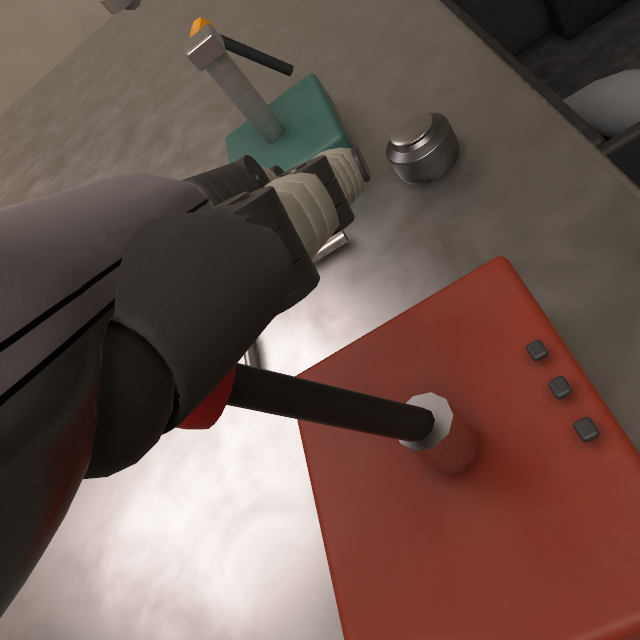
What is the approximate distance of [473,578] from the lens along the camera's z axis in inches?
9.72

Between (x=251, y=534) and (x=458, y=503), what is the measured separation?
7.05 inches

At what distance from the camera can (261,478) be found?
0.417m

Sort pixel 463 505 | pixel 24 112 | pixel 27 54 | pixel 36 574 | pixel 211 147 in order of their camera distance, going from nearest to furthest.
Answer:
1. pixel 463 505
2. pixel 36 574
3. pixel 211 147
4. pixel 24 112
5. pixel 27 54

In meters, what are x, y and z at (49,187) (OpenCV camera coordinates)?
(-0.461, -0.226, 1.015)

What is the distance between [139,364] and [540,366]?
0.241 metres

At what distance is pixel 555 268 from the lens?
0.376 metres

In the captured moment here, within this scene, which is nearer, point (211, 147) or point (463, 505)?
point (463, 505)

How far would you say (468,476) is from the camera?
271mm

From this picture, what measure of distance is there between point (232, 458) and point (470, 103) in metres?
0.355

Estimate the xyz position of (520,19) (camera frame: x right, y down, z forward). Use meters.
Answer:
(0.593, -0.888, 1.759)

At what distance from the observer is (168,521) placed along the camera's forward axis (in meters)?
0.445

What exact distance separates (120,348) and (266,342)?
0.417m

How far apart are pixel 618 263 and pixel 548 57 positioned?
5.450ft

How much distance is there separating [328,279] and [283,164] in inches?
5.14

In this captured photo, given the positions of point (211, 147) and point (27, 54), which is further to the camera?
point (27, 54)

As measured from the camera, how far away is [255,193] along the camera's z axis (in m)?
0.114

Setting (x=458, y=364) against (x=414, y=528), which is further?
(x=458, y=364)

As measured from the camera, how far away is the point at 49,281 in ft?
0.223

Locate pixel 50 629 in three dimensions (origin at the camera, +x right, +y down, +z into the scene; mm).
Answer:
(-205, 236, 453)

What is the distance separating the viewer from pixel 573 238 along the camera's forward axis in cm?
38.1

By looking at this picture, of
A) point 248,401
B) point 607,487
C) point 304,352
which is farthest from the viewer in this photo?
point 304,352

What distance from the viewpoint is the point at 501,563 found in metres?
0.244
